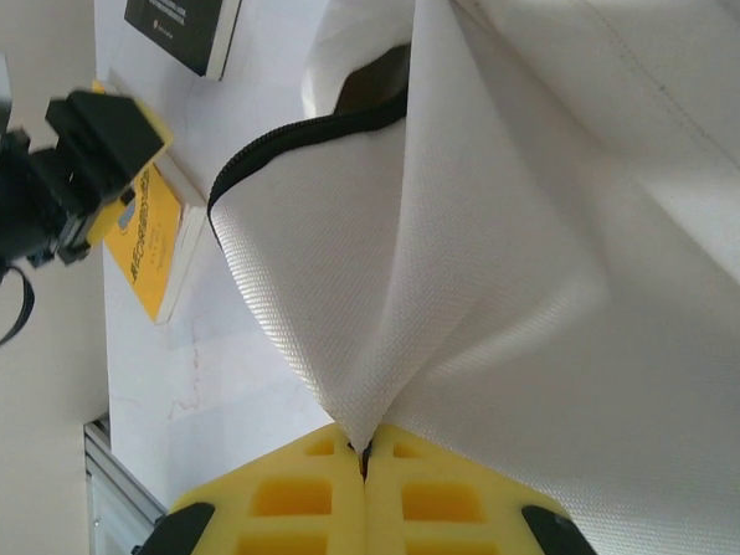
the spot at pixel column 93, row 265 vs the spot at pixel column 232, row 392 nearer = the spot at pixel column 232, row 392
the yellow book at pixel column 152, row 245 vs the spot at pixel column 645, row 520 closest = the spot at pixel column 645, row 520
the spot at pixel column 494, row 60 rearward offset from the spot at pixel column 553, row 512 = 130 mm
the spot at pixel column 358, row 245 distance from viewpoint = 108 mm
